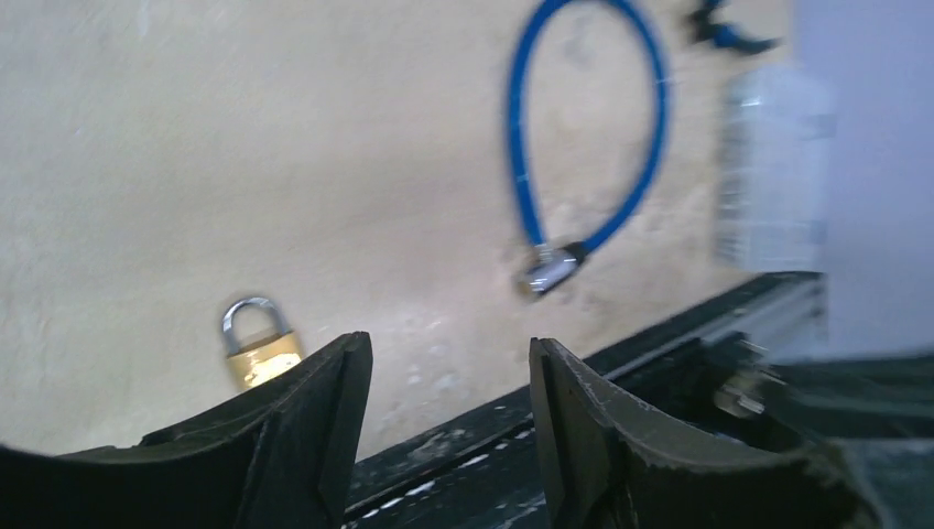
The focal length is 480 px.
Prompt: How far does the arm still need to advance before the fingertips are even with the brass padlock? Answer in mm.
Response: approximately 53 mm

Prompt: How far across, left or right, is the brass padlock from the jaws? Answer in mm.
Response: 106 mm to the left

